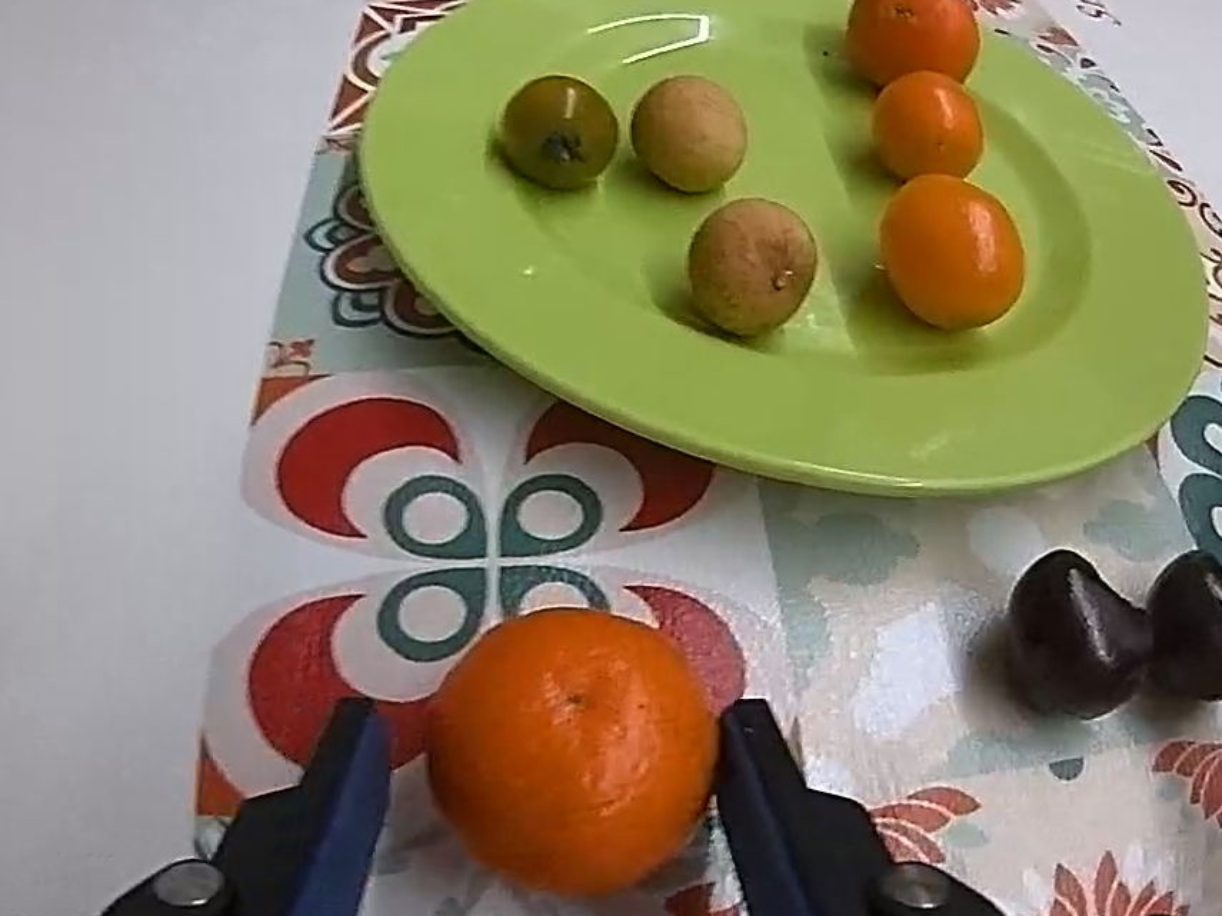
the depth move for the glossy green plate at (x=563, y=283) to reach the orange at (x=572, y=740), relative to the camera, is closer
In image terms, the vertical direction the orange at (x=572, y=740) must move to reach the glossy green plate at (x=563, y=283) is up.
